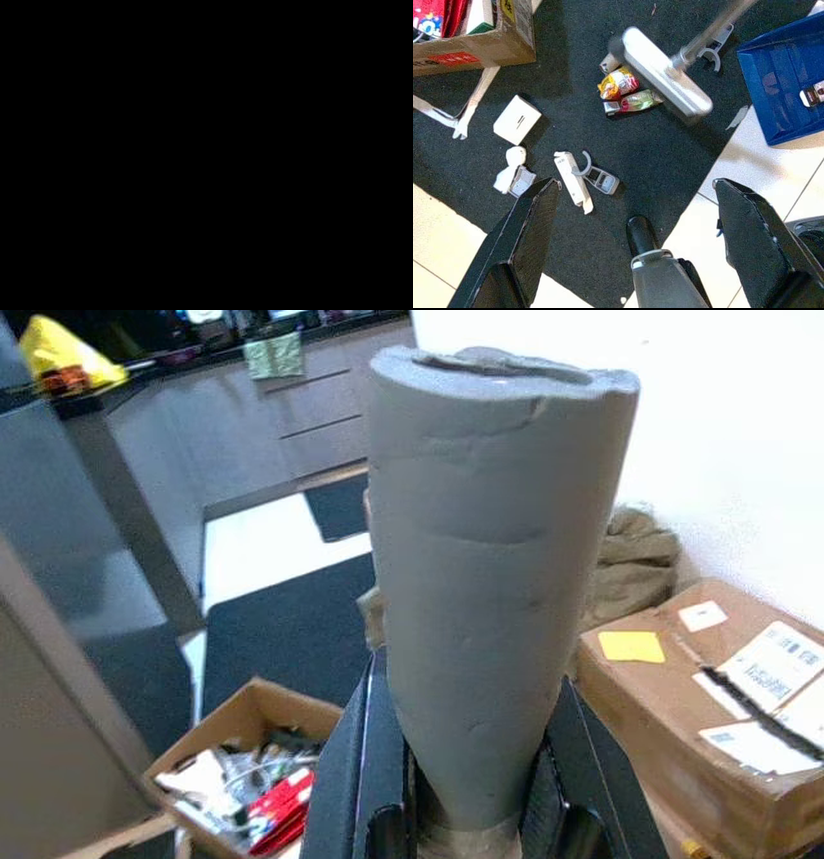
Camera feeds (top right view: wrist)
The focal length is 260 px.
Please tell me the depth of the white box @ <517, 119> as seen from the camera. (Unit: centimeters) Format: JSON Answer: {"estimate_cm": 62.7}
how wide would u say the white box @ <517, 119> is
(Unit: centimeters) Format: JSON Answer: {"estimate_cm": 8.0}
